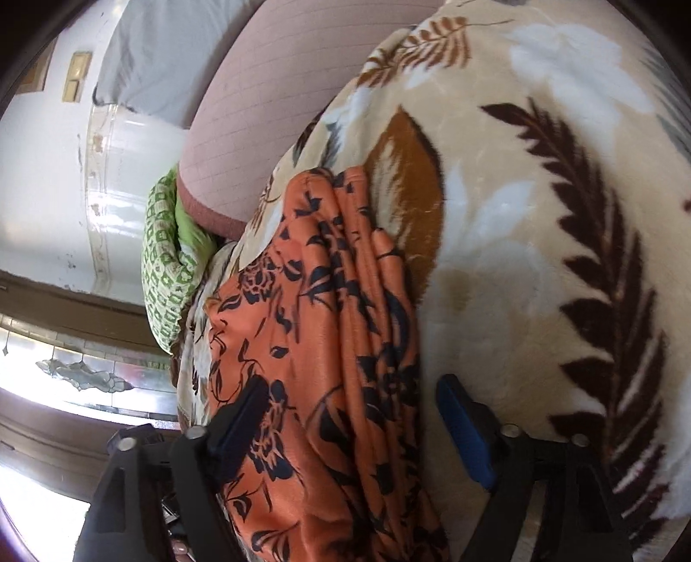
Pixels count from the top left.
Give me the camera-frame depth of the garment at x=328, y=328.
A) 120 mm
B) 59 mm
A
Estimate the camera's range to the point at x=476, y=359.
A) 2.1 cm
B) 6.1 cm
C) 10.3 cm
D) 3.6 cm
C
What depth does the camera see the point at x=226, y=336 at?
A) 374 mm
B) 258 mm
B
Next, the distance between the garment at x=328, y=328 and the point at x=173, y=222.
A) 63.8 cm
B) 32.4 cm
A
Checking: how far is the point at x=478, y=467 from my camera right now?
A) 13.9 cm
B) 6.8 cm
B
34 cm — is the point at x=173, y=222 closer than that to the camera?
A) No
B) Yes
A
